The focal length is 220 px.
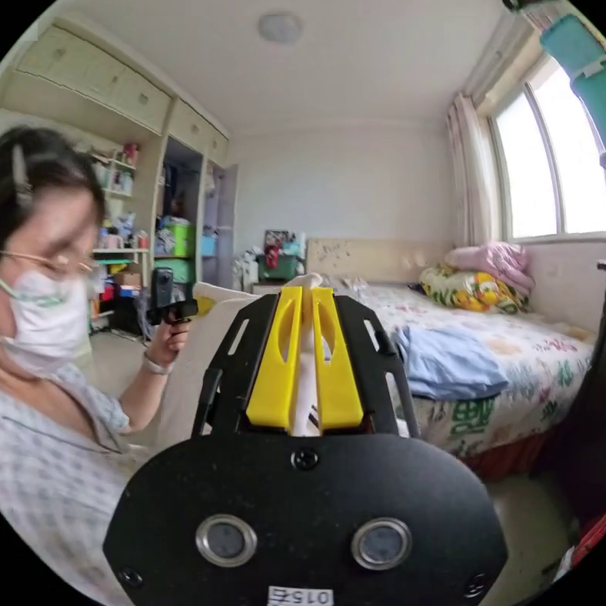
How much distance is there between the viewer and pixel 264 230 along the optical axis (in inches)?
116.60

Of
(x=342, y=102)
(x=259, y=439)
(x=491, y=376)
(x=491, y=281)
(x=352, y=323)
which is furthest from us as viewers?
(x=342, y=102)

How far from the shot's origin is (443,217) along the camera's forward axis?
235.7cm

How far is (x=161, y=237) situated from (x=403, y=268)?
9.791 ft

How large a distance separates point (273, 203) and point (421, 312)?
2.52m

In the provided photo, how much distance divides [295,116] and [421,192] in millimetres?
2115

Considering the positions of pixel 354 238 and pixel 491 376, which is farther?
pixel 354 238

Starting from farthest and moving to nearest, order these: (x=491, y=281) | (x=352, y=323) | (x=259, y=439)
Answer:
(x=491, y=281) → (x=352, y=323) → (x=259, y=439)

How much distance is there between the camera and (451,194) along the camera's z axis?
226.8cm

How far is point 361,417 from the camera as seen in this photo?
0.196 feet

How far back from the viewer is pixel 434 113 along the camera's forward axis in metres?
1.89

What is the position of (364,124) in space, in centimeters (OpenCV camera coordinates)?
(87.6, -254.3, 239.2)

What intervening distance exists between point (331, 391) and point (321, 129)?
140.50 inches

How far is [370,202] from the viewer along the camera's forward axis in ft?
8.46

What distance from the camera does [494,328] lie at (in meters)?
0.83

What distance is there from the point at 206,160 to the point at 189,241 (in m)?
1.17

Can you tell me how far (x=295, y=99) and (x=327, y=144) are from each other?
2.605 feet

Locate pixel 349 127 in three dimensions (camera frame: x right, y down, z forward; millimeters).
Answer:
(656, -2517, 2452)

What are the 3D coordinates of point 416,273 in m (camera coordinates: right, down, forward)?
(1.459, -0.372, 2.541)

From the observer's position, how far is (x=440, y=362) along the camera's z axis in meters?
0.54

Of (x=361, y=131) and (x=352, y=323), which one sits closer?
(x=352, y=323)

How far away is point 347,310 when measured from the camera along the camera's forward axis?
99 mm
